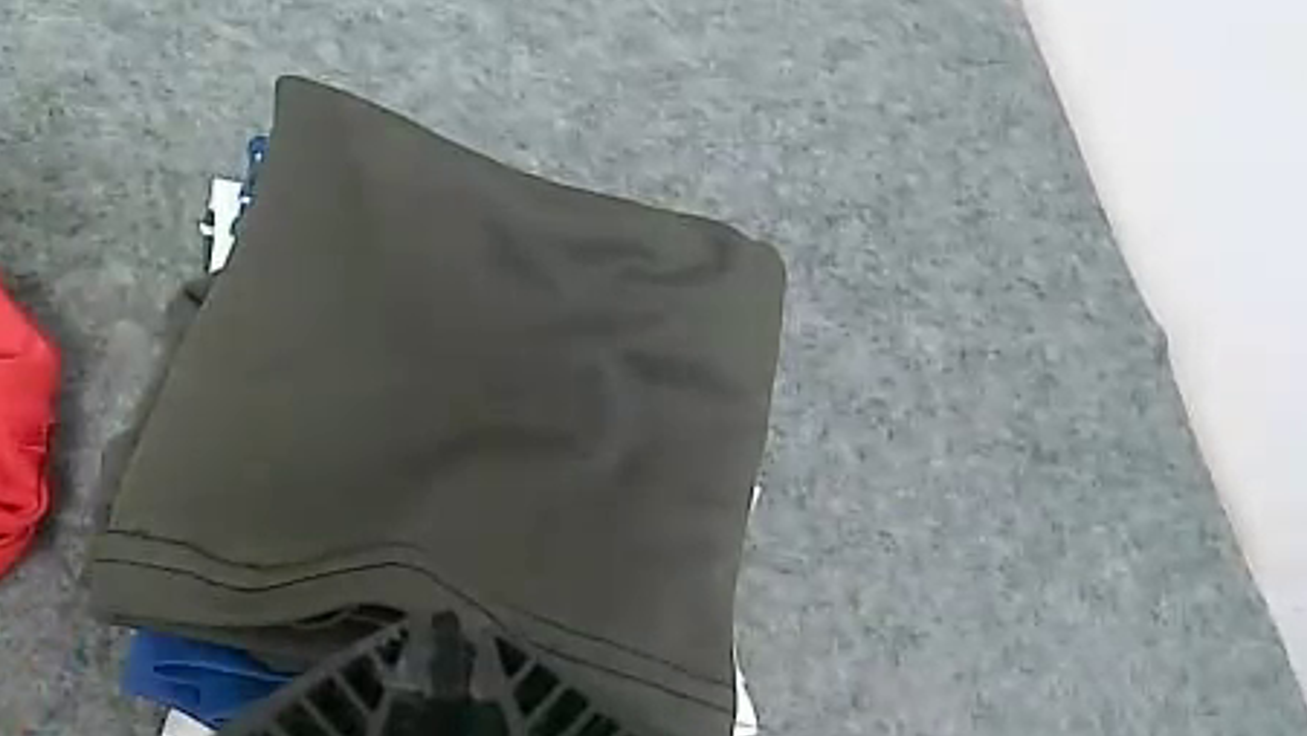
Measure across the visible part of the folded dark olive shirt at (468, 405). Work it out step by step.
True size ≈ 15.6 cm
Opposite edges: (178, 343), (758, 468)
Size in pixels = √((758 - 178)² + (468 - 343)²) = 593 px
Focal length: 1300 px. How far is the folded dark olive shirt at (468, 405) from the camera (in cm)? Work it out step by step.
Depth = focal length × true size / size in pixels = 1300 × 15.6 / 593 = 34.2 cm
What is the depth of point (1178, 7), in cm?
51.4
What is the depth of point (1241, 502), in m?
0.505
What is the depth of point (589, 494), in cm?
34.0
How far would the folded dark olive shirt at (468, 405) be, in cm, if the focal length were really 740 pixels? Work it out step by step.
Depth = focal length × true size / size in pixels = 740 × 15.6 / 593 = 19.5 cm
